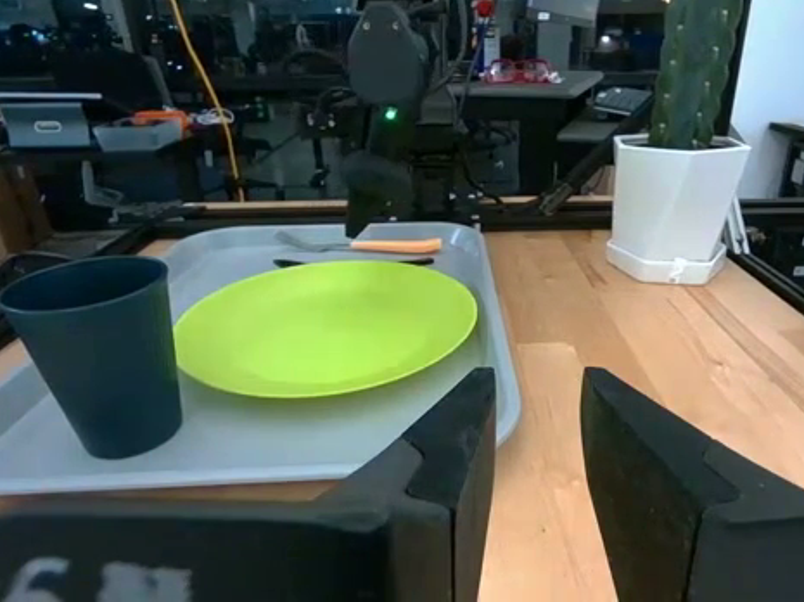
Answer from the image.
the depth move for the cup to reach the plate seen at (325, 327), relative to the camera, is farther
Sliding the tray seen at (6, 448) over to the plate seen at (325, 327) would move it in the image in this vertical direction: up.
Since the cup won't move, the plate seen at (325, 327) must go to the left in the image to meet it.
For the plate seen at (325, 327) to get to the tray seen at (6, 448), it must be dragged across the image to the left.
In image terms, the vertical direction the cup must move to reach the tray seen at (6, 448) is down.
